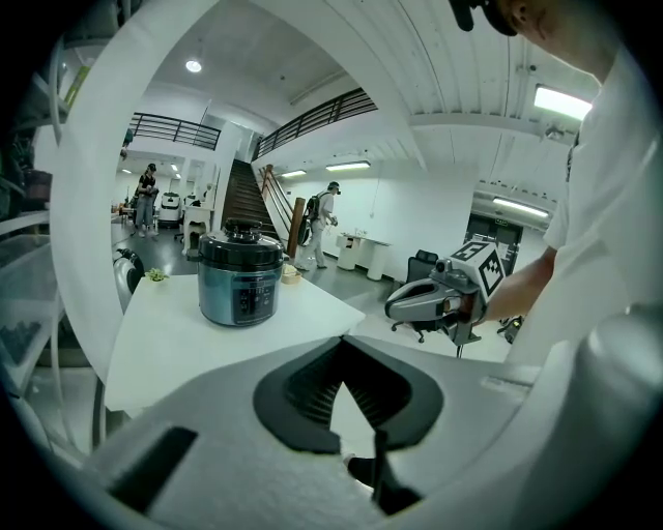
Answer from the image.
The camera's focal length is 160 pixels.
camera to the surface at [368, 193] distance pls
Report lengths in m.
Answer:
3.434 meters.
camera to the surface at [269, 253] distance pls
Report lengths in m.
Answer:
0.383 meters.
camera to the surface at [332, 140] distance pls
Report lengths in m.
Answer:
2.723 meters.
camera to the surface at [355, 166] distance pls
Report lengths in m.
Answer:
2.995 meters.
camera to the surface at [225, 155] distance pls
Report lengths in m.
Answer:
1.972 meters.
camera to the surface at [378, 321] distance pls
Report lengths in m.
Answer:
2.060 meters.
